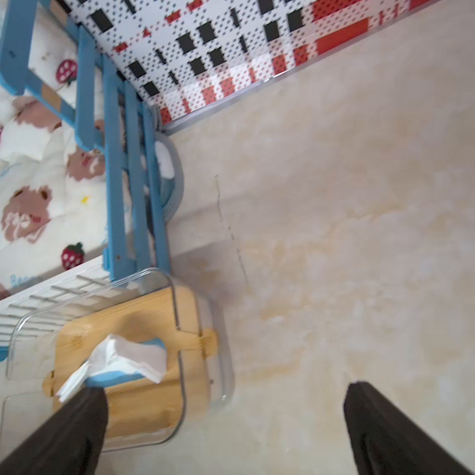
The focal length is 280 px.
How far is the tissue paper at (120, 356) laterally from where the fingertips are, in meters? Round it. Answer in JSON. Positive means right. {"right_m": -0.08}
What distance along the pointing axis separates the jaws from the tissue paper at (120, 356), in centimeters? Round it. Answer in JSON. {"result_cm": 11}
